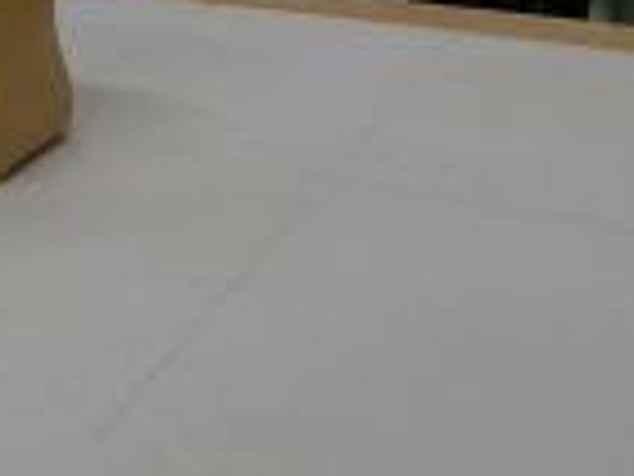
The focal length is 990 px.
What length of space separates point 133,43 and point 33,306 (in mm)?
203

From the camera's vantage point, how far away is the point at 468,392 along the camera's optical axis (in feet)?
0.72

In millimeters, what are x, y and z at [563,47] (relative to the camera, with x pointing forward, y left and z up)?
(413, -101, 77)

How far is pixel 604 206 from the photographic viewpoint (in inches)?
11.66

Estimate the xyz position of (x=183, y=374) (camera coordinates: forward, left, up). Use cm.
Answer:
(22.8, 3.1, -3.2)

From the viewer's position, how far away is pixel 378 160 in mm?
324

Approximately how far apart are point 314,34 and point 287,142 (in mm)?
110

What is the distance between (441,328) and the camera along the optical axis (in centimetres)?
24.3

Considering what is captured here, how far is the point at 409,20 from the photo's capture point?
49.0 cm

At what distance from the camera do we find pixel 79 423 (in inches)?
8.36

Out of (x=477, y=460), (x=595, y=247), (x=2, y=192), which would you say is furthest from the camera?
(x=2, y=192)

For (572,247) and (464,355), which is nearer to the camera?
(464,355)

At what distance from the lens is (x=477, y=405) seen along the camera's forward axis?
0.710 ft

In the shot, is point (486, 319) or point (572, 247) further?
point (572, 247)

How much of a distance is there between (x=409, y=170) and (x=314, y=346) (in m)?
0.10

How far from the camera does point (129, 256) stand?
10.82 inches

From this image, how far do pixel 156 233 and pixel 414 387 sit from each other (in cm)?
9.9

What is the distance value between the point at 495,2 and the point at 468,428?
164.9cm

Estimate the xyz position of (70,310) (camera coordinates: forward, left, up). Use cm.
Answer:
(25.1, 6.3, -1.9)

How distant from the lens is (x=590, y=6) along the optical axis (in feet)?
5.49

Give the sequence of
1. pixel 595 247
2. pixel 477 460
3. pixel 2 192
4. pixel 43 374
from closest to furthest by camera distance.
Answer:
pixel 477 460 → pixel 43 374 → pixel 595 247 → pixel 2 192

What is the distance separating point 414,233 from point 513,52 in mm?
156

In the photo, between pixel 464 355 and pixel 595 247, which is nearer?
pixel 464 355
